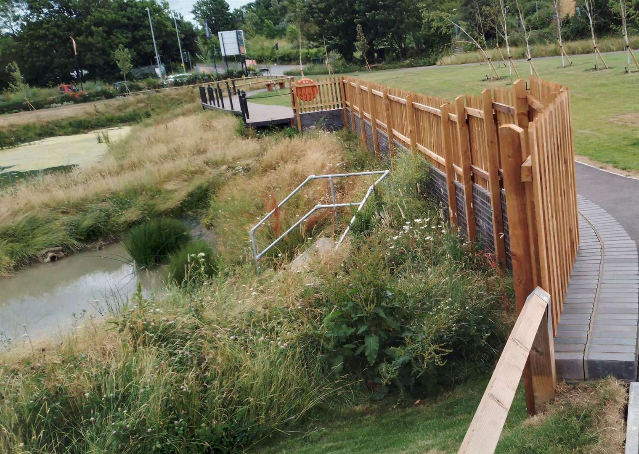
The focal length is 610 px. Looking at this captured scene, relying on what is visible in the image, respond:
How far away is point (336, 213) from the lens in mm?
8898

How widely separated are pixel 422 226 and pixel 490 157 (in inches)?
62.2

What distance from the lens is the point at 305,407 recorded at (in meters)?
4.67

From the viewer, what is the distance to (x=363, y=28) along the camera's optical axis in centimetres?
5450

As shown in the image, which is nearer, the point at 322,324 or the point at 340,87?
the point at 322,324

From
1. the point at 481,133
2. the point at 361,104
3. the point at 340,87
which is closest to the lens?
the point at 481,133

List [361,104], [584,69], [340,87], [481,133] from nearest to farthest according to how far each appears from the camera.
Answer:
[481,133] → [361,104] → [340,87] → [584,69]

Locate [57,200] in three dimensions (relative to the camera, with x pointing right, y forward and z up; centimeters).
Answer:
(-616, 1426, 63)

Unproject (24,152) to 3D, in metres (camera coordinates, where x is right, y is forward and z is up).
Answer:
(-14.38, 29.59, 3.62)

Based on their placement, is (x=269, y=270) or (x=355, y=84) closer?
(x=269, y=270)

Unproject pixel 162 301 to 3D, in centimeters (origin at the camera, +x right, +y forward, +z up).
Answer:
(-165, 638, -78)

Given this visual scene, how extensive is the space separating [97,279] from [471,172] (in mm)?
7690

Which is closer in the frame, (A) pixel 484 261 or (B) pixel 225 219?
(A) pixel 484 261

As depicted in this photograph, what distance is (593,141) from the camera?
1127 centimetres

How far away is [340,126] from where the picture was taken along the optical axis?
19234 millimetres

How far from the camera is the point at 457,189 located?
681 cm

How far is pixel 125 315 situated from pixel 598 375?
160 inches

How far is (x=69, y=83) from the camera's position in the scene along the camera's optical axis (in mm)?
74438

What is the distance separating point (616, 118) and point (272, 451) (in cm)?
1209

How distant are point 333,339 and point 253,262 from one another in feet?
12.3

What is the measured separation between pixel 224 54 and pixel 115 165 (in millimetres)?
34242

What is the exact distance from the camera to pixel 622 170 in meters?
8.80

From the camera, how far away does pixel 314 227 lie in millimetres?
9336
